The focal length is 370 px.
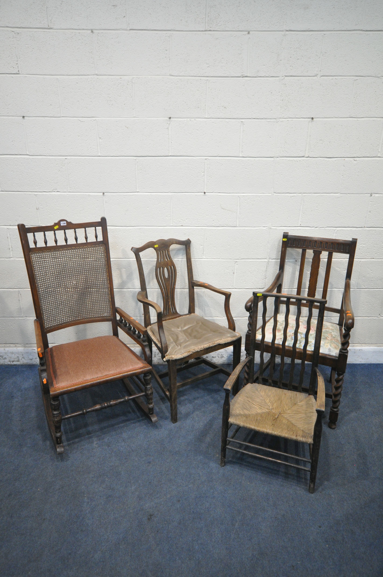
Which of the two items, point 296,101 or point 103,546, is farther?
point 296,101

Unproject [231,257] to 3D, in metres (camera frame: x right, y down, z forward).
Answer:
(0.30, -0.23, 2.71)

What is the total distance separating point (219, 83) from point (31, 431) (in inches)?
96.1

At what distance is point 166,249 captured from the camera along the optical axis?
255 centimetres

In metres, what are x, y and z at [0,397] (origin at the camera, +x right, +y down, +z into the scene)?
(-1.31, 0.74, 2.53)

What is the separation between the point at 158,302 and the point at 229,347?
627mm

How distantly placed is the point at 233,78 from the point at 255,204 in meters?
0.80

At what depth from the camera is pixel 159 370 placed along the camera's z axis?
2.86 meters

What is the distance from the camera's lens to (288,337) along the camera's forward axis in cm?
228

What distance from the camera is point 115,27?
2.23m

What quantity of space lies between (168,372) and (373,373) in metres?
1.57

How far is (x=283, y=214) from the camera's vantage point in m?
2.61

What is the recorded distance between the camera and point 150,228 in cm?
262

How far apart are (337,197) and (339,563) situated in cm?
209

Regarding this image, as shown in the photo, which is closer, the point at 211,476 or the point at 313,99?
the point at 211,476

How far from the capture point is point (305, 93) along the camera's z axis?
2367 millimetres

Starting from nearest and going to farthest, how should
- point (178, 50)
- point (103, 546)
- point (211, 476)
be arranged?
point (103, 546)
point (211, 476)
point (178, 50)

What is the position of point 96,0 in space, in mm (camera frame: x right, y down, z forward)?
(-558, -1697, 2178)

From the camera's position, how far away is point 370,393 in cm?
257

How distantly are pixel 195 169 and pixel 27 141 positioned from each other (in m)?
1.11

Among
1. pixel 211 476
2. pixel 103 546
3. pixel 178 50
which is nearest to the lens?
pixel 103 546

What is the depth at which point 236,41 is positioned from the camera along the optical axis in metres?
2.27

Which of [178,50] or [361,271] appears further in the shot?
[361,271]
